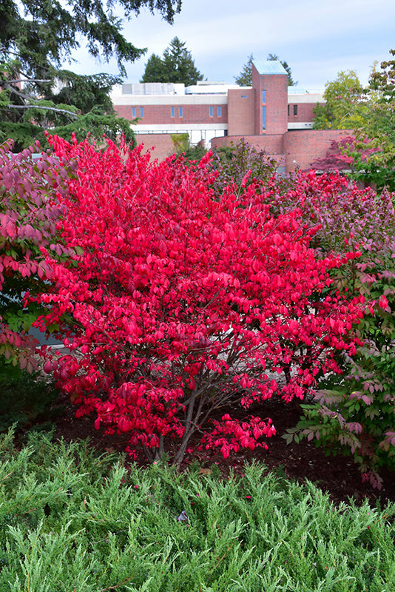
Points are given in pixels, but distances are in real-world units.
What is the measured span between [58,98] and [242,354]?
61.5 ft

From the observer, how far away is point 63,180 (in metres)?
3.98

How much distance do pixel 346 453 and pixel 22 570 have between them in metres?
2.47

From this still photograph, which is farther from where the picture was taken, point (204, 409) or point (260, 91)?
point (260, 91)

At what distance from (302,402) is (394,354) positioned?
87.7 inches

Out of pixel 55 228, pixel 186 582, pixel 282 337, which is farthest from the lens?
pixel 282 337

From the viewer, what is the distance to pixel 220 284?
341cm

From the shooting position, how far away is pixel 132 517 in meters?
2.54

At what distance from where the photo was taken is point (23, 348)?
3.87 metres

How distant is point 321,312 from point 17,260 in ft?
8.56

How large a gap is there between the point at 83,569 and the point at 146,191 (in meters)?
2.56

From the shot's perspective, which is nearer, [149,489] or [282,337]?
[149,489]

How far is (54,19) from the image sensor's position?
16906mm

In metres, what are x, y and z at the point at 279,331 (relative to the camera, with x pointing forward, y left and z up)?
(3.49, -0.60, -0.26)

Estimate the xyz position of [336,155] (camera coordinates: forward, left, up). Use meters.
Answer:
(33.03, -9.64, 9.75)

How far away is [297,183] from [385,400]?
319 centimetres

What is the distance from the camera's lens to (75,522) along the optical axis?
2.75 metres

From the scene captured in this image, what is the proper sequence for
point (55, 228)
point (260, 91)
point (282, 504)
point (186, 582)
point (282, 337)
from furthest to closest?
point (260, 91) > point (282, 337) > point (55, 228) > point (282, 504) > point (186, 582)

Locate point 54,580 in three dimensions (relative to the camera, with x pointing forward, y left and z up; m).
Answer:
(2.16, 0.65, -1.29)

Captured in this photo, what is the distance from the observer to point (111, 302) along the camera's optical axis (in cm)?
351

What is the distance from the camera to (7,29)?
16812 millimetres

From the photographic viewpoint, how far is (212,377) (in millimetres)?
3840

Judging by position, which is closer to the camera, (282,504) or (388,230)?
(282,504)
